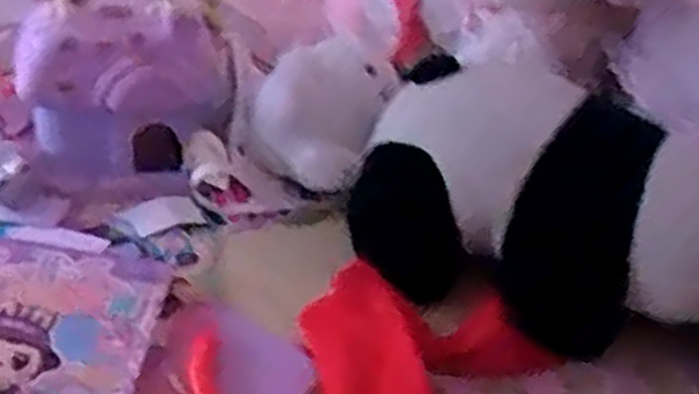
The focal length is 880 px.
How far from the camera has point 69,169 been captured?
2.645ft

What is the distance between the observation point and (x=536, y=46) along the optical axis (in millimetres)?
836

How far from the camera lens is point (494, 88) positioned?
2.369 feet

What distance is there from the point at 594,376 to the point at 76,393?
38.1cm

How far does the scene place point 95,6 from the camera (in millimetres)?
803

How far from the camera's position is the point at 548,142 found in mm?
693

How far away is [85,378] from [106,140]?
10.45 inches

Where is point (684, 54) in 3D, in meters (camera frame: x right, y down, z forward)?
(0.303, -0.128, 0.797)

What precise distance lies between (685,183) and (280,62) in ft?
1.296

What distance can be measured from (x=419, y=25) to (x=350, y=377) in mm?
459

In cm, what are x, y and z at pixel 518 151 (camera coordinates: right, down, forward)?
(13.7, -3.6, 71.6)

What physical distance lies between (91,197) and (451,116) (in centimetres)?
32.6

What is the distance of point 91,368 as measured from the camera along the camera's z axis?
0.608 metres

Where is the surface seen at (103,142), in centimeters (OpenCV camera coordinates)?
(-22.0, -4.8, 79.8)

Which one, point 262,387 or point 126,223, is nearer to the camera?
point 262,387

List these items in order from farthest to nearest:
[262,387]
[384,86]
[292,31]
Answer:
1. [292,31]
2. [384,86]
3. [262,387]

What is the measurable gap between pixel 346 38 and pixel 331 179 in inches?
7.17

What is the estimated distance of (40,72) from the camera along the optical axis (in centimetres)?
79.3

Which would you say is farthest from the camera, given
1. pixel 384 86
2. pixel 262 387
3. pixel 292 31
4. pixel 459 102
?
pixel 292 31

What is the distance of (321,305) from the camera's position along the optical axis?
696mm

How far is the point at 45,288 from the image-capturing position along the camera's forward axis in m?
0.651

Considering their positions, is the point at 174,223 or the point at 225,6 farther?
the point at 225,6

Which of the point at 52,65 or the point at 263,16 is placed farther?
the point at 263,16
